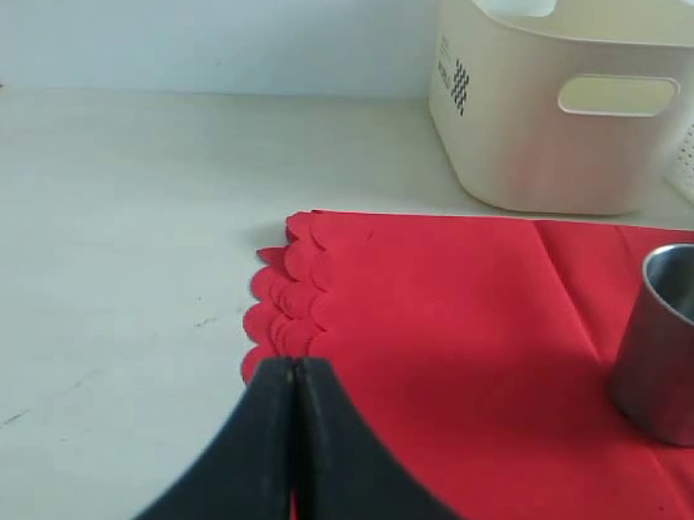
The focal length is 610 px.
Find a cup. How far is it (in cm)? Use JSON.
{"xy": [659, 343], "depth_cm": 28.1}
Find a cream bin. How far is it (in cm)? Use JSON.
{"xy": [557, 91], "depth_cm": 42.4}
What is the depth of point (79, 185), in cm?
49.8
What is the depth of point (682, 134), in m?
0.428
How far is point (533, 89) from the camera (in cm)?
43.7
